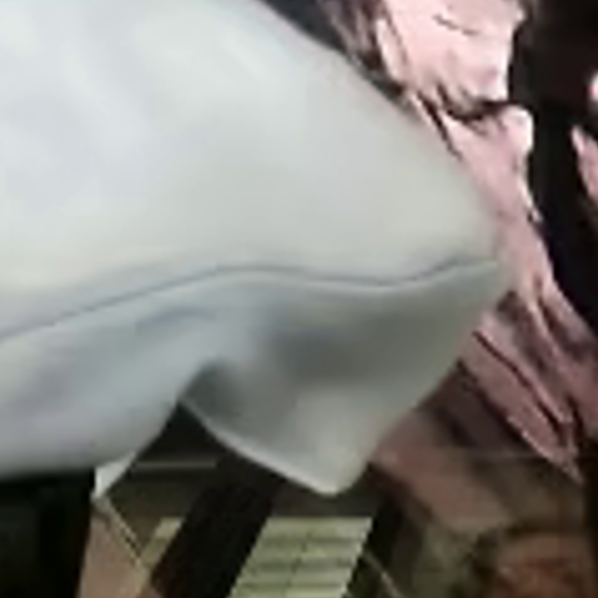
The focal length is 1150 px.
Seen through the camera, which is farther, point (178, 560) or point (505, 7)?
point (178, 560)

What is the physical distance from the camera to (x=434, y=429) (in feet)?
0.748

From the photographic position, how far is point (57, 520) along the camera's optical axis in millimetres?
127

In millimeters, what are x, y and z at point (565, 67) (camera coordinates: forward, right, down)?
(185, 43, -37)

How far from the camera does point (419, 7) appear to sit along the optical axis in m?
0.188

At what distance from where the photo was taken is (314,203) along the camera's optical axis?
0.200 m

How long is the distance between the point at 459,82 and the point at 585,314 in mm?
48

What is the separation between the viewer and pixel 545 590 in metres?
0.240

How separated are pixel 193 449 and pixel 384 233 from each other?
7.6cm

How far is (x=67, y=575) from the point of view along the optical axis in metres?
0.134

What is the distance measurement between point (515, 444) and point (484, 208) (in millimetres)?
51

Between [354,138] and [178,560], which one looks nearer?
[354,138]

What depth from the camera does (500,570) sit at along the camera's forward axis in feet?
0.791

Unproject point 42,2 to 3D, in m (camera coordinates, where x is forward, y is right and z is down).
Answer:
(0.197, -0.044, -0.051)

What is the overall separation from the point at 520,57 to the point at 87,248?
0.081m

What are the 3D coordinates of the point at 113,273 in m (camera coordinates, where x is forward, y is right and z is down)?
(0.203, -0.033, -0.004)

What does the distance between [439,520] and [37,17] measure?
0.126 m

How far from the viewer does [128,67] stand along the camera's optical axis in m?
0.198

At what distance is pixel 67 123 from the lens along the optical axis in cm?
20.1

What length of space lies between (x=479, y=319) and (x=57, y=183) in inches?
3.14
